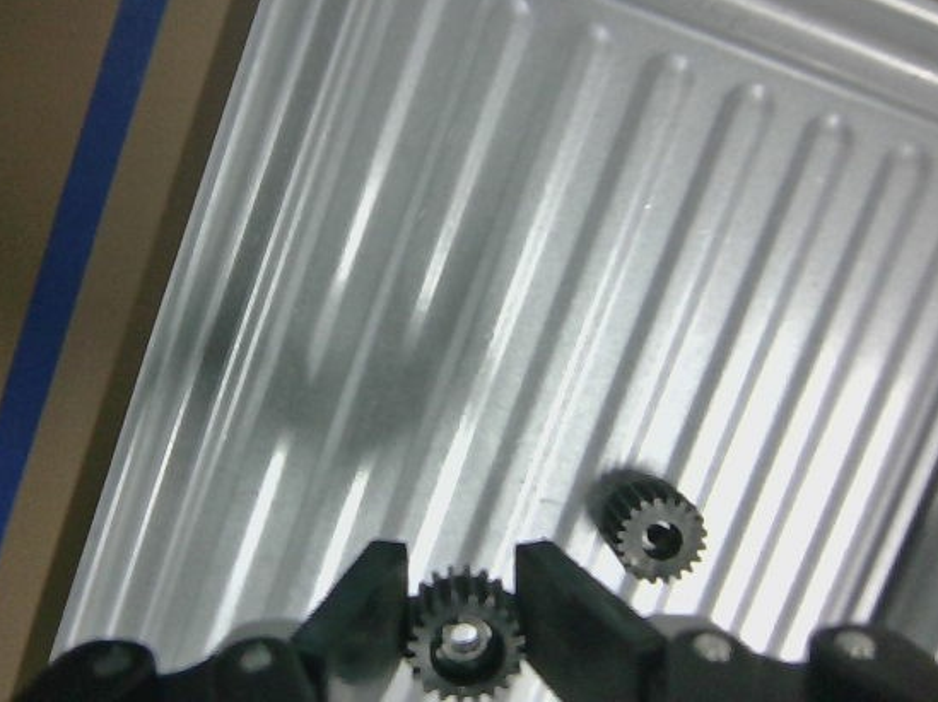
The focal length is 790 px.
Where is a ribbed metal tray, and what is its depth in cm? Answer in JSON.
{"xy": [569, 202], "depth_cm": 18.3}
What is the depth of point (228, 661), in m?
0.10
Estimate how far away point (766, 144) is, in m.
0.18
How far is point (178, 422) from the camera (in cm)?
18.6
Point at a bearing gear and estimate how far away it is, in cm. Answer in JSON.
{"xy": [467, 643], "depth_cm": 13.7}
